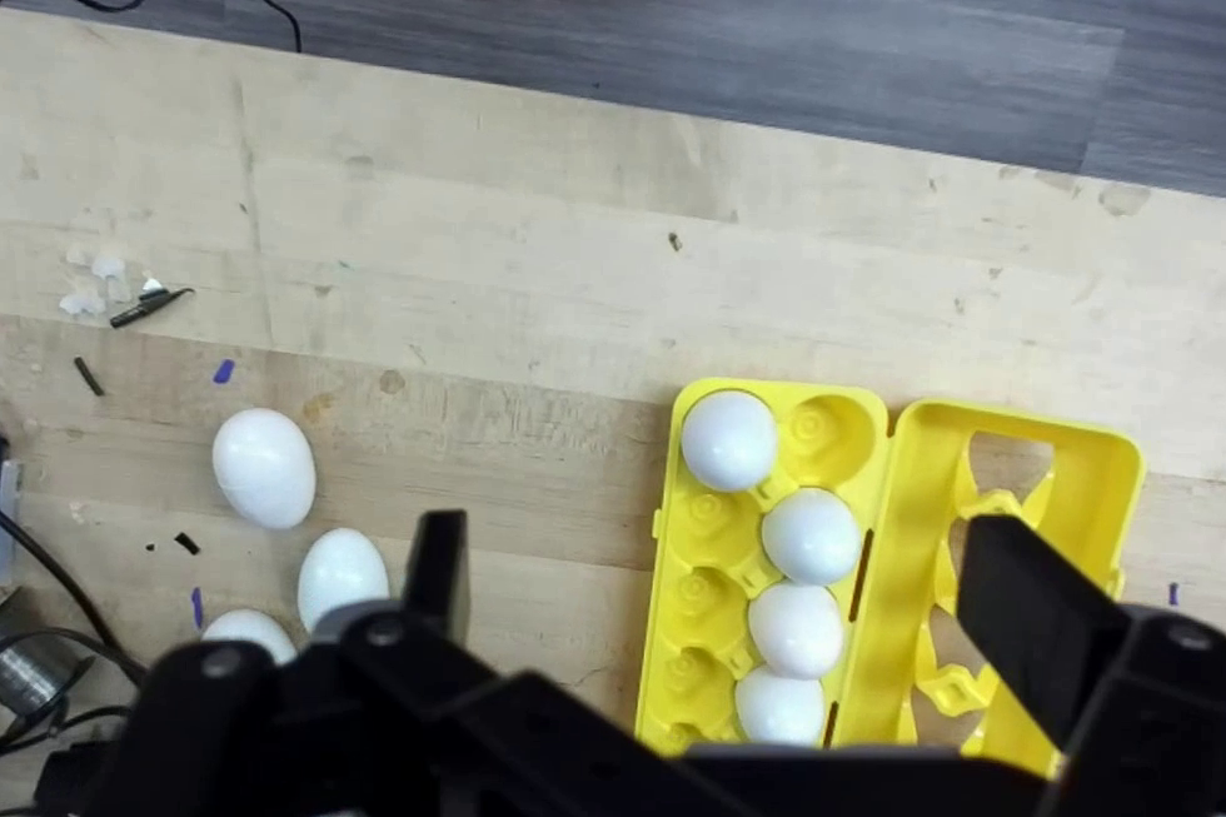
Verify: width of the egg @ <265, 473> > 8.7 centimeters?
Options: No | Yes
No
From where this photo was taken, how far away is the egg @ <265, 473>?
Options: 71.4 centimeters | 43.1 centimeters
43.1 centimeters
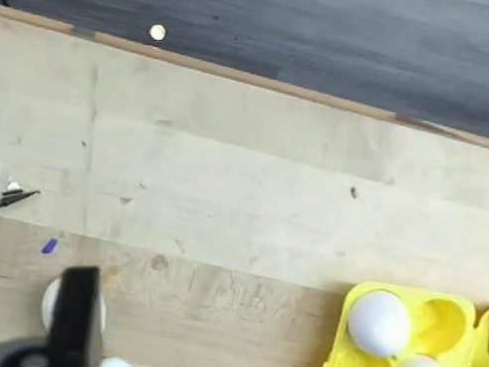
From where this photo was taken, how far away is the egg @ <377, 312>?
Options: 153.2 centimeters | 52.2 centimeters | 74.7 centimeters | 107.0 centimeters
52.2 centimeters
